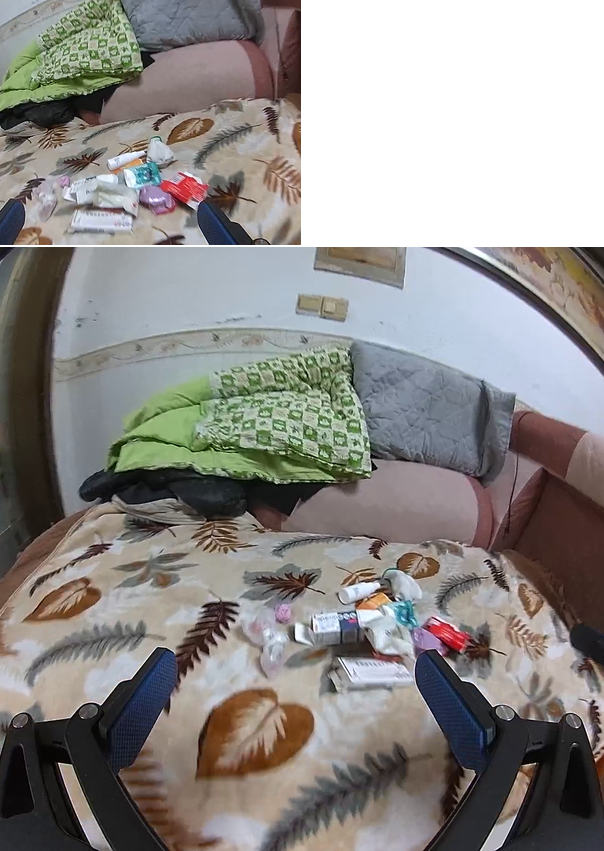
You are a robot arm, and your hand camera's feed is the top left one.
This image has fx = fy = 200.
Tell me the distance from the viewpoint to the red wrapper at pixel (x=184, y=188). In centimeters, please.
37.4
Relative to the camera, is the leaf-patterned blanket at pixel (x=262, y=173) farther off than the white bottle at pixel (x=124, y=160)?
No
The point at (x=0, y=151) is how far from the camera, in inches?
26.2
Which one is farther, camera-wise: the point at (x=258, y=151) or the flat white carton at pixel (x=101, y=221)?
point at (x=258, y=151)
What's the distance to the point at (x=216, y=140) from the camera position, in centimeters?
52.9
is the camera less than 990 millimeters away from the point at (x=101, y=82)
Yes
